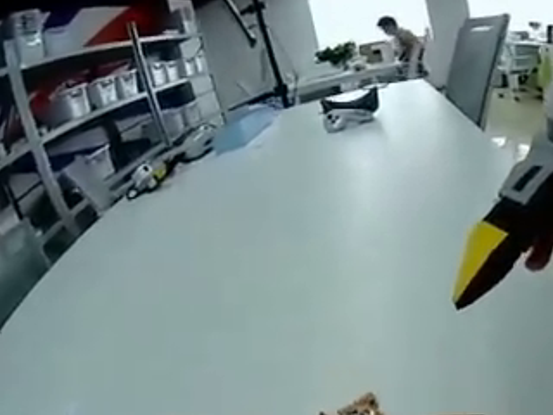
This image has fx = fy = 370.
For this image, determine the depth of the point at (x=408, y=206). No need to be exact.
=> approx. 45 cm
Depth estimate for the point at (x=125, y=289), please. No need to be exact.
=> approx. 55 cm
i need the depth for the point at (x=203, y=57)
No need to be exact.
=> approx. 429 cm
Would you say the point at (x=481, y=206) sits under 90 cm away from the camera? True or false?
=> true
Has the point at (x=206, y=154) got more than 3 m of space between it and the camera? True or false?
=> false
